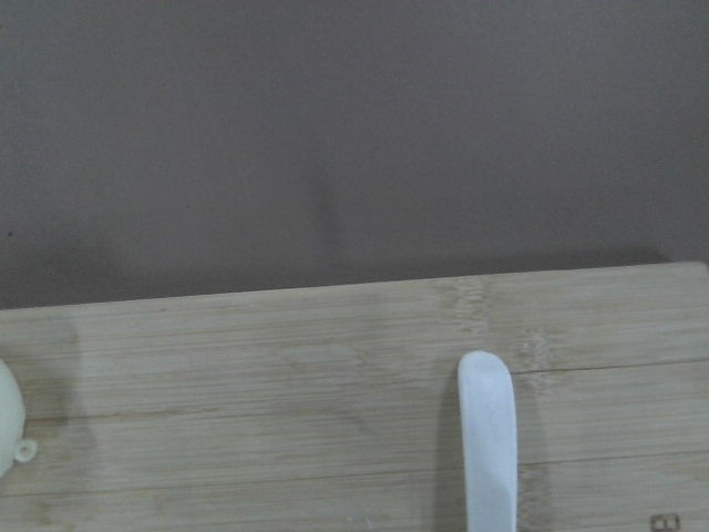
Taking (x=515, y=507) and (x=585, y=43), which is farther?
(x=585, y=43)

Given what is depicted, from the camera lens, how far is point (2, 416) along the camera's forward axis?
0.157 meters

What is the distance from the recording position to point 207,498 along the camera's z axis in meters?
0.174

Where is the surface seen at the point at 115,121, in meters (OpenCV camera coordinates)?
(-0.091, -0.056, 0.195)

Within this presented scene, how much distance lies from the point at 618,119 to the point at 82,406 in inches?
8.63

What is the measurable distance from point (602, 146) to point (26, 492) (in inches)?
9.41

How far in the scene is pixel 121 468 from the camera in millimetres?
175

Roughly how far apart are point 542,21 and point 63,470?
0.775 feet

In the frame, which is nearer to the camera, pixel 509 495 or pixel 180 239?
pixel 509 495

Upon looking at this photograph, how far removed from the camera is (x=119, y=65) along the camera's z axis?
0.196m

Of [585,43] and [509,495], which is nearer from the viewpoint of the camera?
[509,495]

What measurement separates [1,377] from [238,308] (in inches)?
2.97

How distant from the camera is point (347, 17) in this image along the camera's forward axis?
19.6cm

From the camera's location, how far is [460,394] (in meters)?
0.170

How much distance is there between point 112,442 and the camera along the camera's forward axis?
17.5cm

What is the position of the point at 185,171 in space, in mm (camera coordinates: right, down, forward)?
(-64, -37, 194)

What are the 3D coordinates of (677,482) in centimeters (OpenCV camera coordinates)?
(11.0, 7.3, 17.5)

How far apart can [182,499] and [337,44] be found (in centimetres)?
17.3

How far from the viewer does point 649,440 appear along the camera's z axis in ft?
0.575

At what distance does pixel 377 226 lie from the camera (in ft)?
0.631

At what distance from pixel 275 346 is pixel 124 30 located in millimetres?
134
